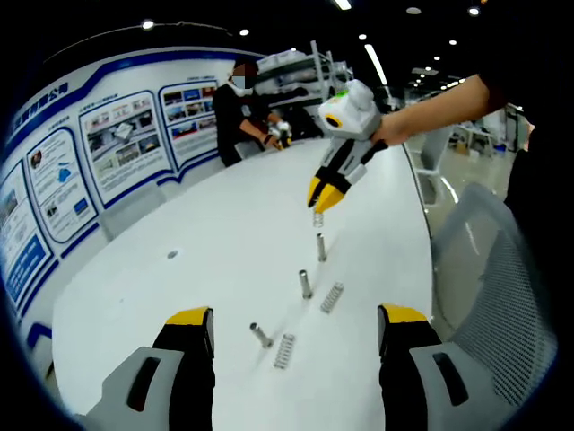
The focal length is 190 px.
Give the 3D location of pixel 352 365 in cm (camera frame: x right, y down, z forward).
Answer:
(7.6, 18.4, 18.0)

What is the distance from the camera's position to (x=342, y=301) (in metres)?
0.27

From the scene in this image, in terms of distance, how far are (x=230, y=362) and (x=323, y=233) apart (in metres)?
0.33

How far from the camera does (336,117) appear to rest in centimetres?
22.8

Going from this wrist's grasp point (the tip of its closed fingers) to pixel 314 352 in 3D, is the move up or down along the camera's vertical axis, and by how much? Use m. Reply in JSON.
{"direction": "down", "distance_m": 0.118}

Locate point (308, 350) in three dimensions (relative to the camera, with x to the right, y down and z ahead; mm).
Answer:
(23, 175, 212)

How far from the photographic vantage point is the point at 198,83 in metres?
1.89

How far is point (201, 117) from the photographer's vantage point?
82.57 inches

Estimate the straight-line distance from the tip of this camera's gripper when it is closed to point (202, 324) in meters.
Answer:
0.06

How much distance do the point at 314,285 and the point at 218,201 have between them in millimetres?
577

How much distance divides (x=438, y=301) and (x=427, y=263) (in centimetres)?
8.0

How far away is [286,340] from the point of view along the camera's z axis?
227 mm

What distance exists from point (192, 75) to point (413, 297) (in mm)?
2991

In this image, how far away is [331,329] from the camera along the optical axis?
0.23 m

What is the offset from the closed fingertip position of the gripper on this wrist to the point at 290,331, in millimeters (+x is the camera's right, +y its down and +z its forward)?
(-6, 104, 128)

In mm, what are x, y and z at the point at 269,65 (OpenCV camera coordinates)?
(-320, -2209, 2036)

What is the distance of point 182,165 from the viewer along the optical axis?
6.683 ft

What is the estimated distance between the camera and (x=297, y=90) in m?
2.05

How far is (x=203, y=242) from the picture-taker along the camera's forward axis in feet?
1.60

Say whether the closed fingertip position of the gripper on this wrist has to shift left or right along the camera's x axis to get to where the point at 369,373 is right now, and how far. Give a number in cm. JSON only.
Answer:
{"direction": "right", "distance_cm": 9.2}

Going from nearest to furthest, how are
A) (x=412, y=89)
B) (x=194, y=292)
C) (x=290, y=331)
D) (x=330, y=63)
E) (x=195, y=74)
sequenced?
(x=290, y=331), (x=194, y=292), (x=195, y=74), (x=330, y=63), (x=412, y=89)

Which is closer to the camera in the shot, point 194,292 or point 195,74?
point 194,292

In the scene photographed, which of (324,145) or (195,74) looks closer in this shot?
(324,145)

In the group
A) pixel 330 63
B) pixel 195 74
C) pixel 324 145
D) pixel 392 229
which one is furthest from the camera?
pixel 330 63

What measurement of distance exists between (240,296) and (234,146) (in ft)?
4.66

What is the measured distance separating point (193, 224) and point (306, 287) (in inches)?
19.33

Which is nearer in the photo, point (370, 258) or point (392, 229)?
point (370, 258)
